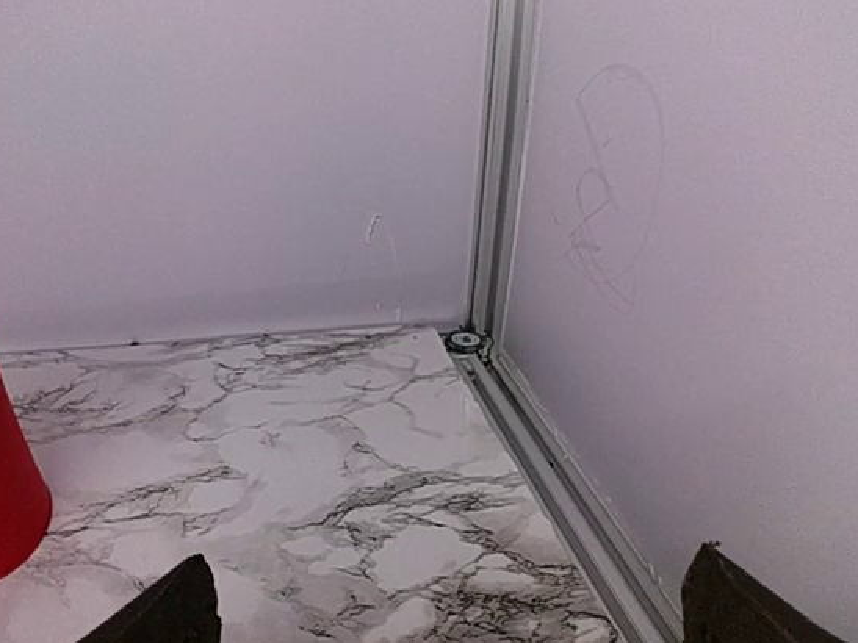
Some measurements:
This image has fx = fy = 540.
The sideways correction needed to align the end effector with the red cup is 22.9 centimetres to the left.
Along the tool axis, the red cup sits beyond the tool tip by 8.3 centimetres.
